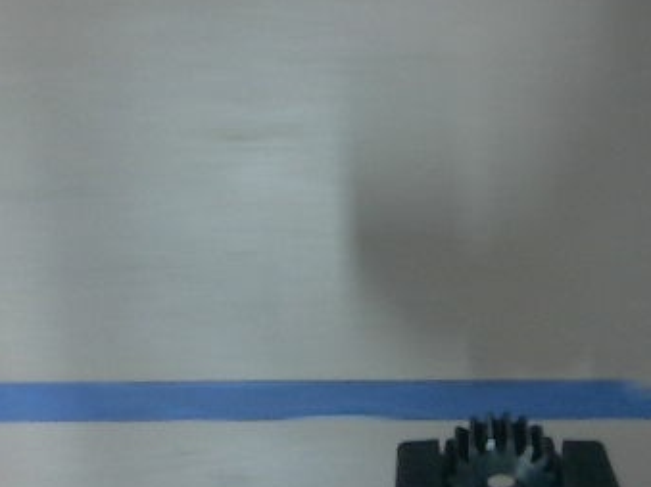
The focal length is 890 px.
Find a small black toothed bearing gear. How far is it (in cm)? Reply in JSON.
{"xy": [500, 463], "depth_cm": 14.8}
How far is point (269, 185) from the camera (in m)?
0.20
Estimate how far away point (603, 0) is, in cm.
19.4
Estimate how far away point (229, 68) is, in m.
0.20
